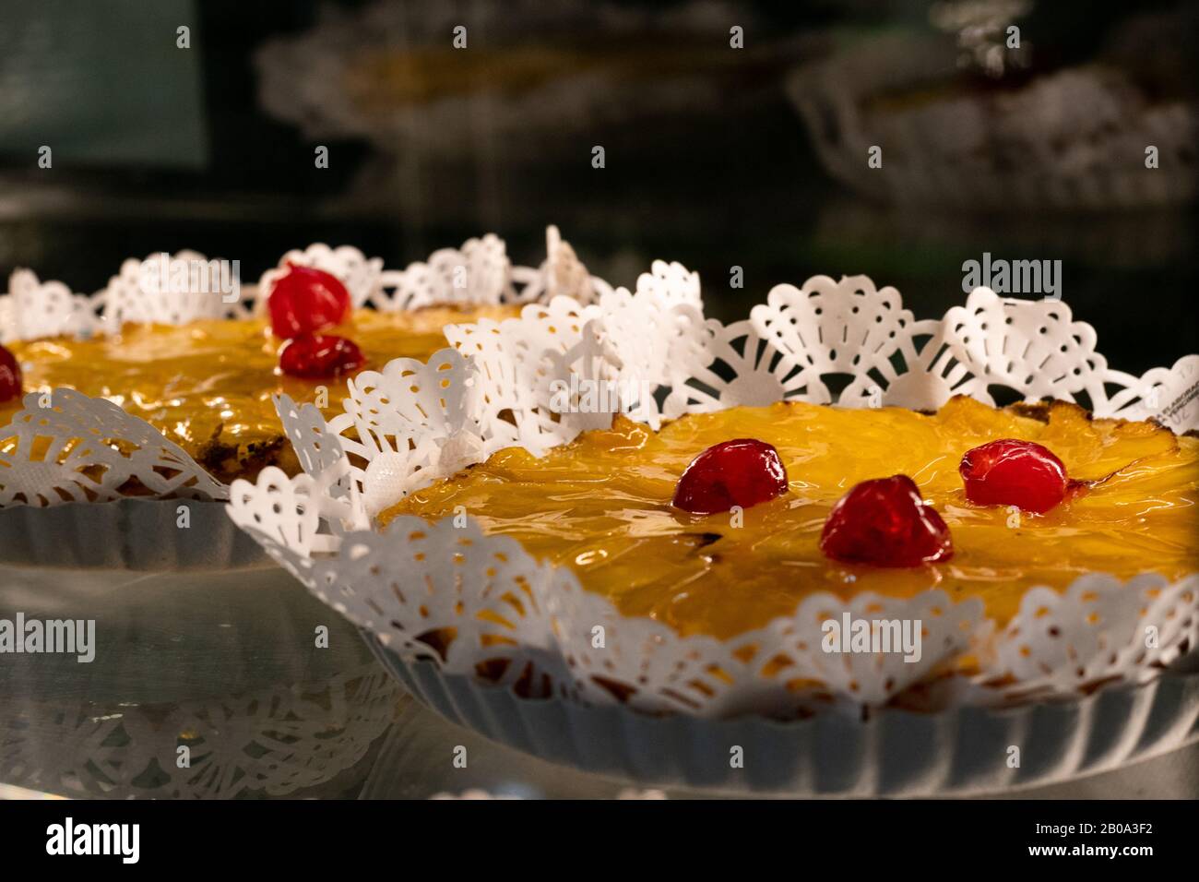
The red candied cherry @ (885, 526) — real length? 21 mm
